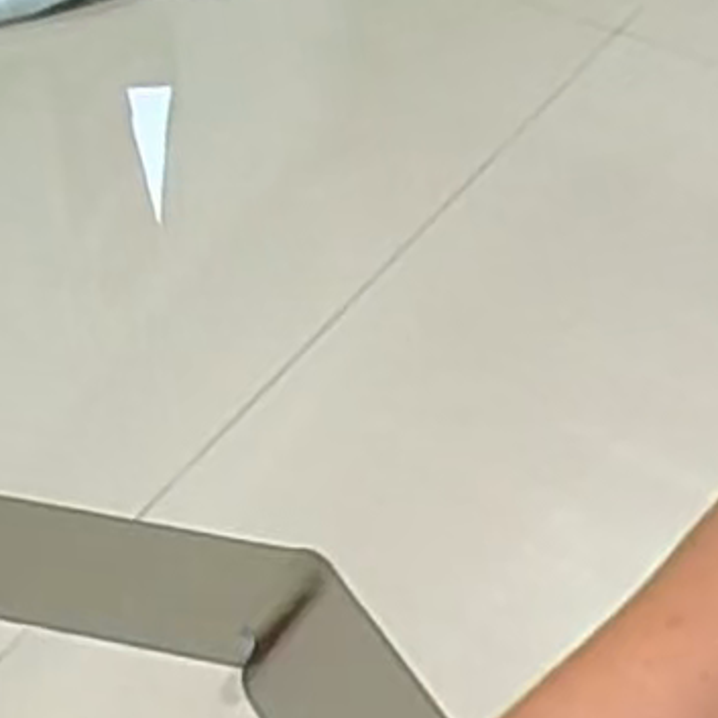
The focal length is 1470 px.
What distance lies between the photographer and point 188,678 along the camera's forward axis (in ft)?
1.88

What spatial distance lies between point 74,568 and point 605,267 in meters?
0.35

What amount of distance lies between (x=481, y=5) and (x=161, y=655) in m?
0.49

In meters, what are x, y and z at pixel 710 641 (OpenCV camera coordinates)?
(0.092, 0.074, 0.393)

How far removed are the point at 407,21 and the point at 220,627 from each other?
1.504 ft

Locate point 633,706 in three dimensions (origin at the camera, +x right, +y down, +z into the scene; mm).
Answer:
(72, 91, 393)

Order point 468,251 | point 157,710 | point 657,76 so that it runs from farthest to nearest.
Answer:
point 657,76
point 468,251
point 157,710

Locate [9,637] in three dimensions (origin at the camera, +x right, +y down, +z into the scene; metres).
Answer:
(-0.139, 0.111, 0.581)

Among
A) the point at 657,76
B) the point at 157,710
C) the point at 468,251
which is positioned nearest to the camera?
the point at 157,710

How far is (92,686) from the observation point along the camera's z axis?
0.57 metres

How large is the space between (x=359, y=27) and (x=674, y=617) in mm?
579

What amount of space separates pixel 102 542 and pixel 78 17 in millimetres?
386

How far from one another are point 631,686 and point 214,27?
59.9cm

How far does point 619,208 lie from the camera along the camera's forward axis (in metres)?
0.82

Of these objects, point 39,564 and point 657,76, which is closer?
point 39,564

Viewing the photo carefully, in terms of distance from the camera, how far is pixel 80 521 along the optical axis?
24.25 inches

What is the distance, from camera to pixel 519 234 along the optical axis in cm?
79.9

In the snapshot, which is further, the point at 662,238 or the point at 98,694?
the point at 662,238

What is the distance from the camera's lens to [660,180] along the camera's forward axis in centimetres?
83.7

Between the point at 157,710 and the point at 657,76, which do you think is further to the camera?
the point at 657,76

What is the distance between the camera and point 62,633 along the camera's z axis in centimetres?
58.4

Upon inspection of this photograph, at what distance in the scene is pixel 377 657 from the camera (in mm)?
579

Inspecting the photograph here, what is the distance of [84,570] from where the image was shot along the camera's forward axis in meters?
0.60
